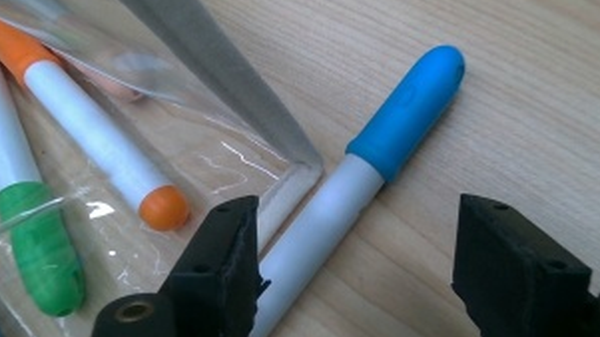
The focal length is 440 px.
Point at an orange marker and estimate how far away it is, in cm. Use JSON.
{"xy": [142, 184], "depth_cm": 13.8}
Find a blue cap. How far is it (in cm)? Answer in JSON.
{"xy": [399, 126], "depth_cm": 12.6}
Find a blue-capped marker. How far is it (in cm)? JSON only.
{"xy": [381, 150], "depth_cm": 12.5}
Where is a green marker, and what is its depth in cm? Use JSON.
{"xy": [42, 250], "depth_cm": 13.8}
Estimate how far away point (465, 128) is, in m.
0.139
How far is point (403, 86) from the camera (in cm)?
13.0
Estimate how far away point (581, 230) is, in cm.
12.3
